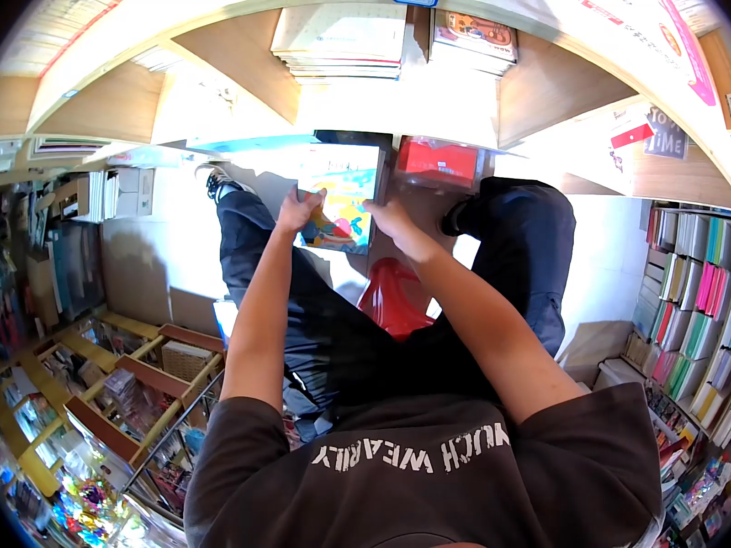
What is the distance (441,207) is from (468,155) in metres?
0.291

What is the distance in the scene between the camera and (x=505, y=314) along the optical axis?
1.046 ft

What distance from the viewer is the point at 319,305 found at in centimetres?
55.5

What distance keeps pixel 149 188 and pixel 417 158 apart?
1.155 m

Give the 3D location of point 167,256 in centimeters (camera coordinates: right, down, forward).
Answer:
(-93.4, -8.3, 108.6)

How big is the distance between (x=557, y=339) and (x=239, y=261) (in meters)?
0.678

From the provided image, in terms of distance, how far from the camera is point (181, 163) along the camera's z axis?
0.784m

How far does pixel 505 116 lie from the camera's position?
41.5cm

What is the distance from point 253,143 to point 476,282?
0.704m

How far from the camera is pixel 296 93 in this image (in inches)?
17.02

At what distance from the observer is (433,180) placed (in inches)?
27.71

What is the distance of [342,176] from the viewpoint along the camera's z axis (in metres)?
0.566

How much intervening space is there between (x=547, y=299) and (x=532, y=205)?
0.526 ft

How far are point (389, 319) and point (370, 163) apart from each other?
1.161 feet

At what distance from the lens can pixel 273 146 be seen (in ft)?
2.417

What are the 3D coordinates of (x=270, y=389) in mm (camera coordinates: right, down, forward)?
(-125, 150, 331)

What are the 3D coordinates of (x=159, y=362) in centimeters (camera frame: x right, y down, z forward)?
(-99.8, 42.1, 104.3)

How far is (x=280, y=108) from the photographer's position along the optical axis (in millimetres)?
387

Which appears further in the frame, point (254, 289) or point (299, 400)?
point (299, 400)
